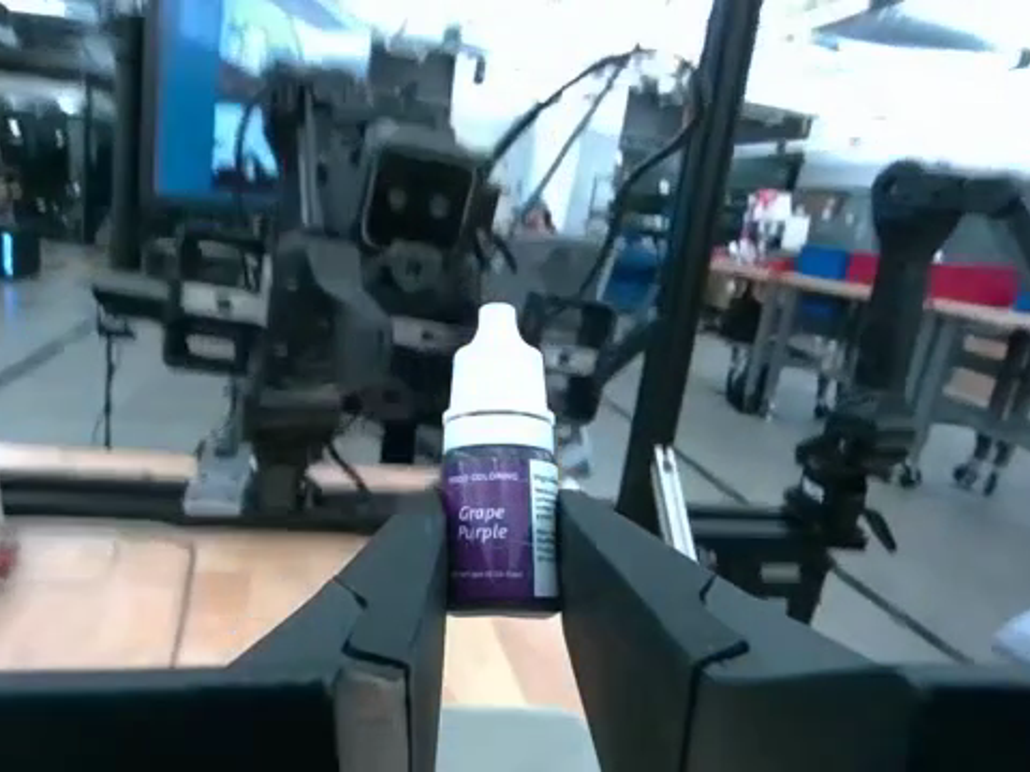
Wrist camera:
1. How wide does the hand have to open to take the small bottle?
0.016 m
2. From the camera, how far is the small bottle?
0.098 m
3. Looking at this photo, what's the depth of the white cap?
0.109 m
